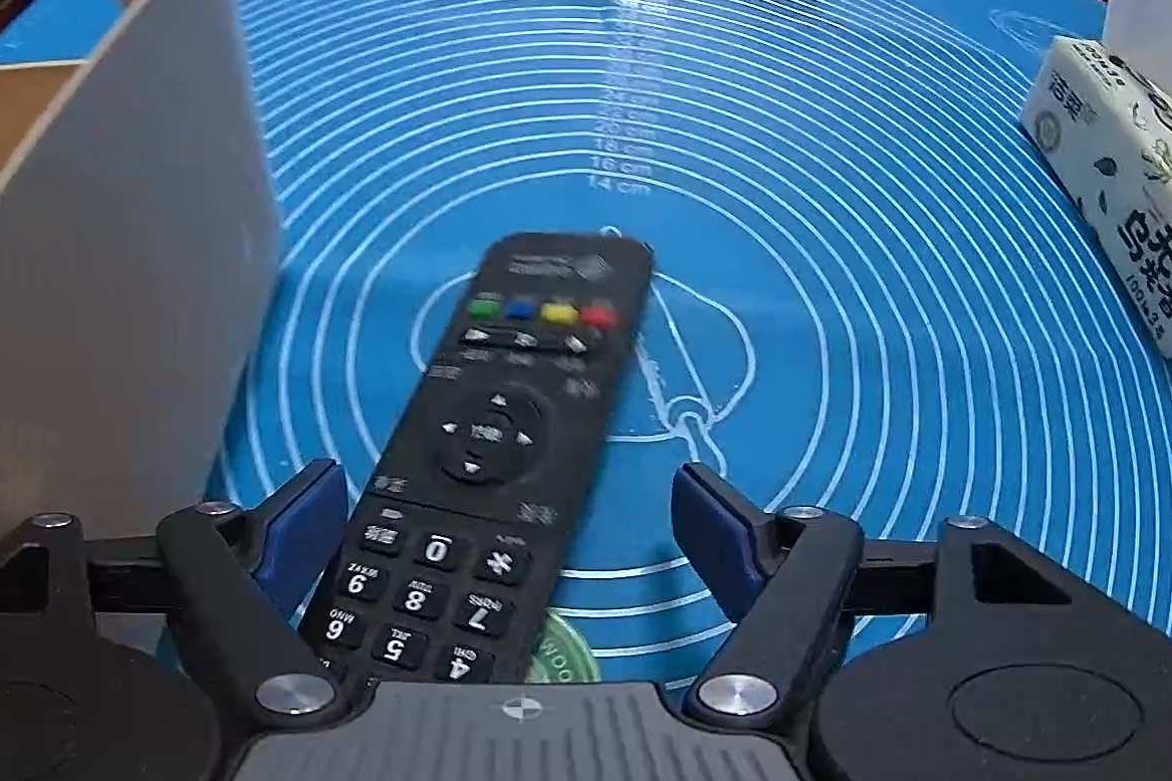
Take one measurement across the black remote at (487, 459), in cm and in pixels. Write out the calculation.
Physical span ≈ 4.3 cm
Edge pixels: (396, 428), (585, 494)
Apparent span = √((585 − 396)² + (494 − 428)²) = 200 px
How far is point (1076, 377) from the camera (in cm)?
19.6
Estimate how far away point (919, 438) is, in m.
0.187
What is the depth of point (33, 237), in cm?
9.1
